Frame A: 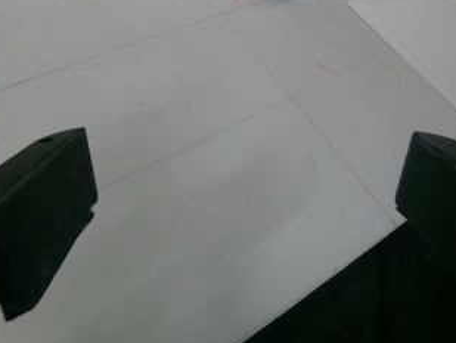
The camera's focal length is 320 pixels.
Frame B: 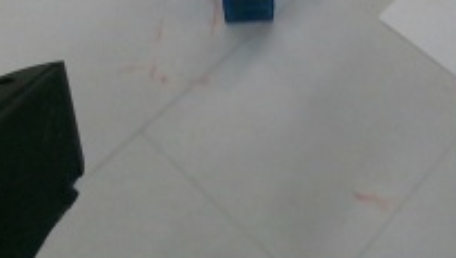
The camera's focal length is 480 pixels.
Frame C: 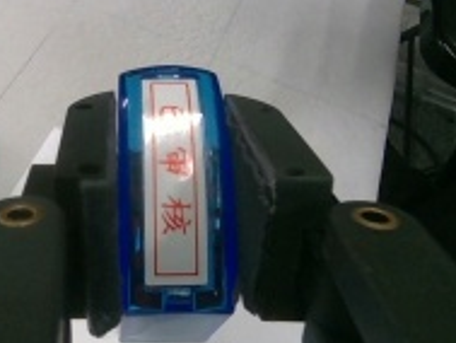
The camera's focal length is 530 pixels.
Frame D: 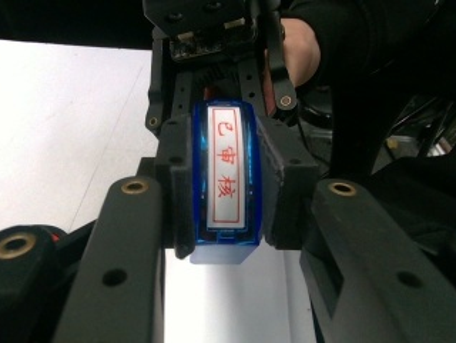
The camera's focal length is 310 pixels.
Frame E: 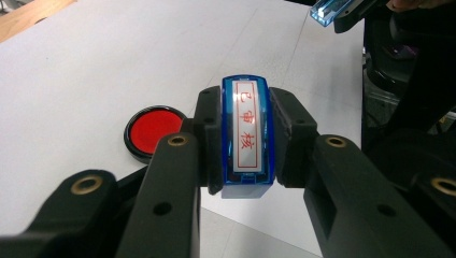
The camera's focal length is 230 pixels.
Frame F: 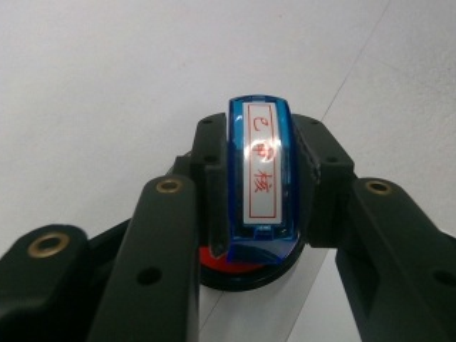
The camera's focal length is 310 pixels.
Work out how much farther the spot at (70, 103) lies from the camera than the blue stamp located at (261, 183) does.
8.3 centimetres.
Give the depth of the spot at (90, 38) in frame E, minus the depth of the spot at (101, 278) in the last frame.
28.7 centimetres.
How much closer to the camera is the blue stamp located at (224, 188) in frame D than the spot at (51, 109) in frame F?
7.4 centimetres.
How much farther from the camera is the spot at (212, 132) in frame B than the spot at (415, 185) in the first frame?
10.4 centimetres.
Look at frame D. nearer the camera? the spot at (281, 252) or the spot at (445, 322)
The spot at (445, 322).
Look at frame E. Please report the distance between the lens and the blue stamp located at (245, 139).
9.2 centimetres.
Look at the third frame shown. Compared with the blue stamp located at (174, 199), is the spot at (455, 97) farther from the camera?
Yes.
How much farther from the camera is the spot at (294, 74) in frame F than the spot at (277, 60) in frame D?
3.6 centimetres.
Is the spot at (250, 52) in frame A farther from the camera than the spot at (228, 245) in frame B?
Yes.
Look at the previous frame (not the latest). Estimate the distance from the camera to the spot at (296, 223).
21.1 centimetres.
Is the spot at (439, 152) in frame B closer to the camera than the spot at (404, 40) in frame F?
Yes.
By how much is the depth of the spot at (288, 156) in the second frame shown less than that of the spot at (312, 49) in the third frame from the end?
3.2 centimetres.
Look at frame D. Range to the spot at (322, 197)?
7.4 centimetres.
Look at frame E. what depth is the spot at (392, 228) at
4.7 centimetres.
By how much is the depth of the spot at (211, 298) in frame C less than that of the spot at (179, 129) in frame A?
10.7 centimetres.
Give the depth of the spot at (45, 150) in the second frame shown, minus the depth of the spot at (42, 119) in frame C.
-17.4 centimetres.
